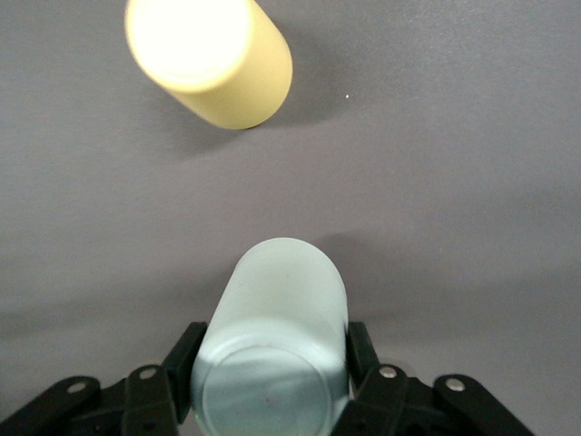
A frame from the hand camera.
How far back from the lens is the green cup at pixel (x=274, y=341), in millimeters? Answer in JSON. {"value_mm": 117}
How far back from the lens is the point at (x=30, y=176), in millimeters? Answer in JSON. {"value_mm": 251}
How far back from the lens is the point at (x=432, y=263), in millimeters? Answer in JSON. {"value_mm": 242}
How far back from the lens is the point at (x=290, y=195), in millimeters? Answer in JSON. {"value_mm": 241}
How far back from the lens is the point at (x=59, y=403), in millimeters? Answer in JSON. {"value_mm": 98}
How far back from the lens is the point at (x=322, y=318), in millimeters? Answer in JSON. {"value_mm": 134}
